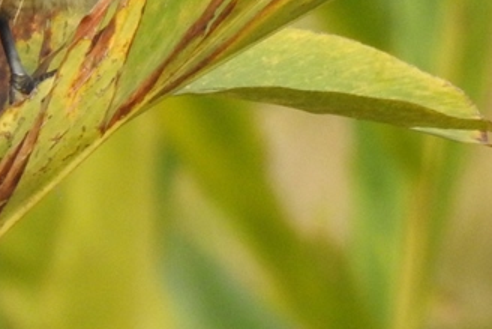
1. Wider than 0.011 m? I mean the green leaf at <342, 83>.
Yes.
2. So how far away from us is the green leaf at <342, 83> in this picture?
0.818 m.
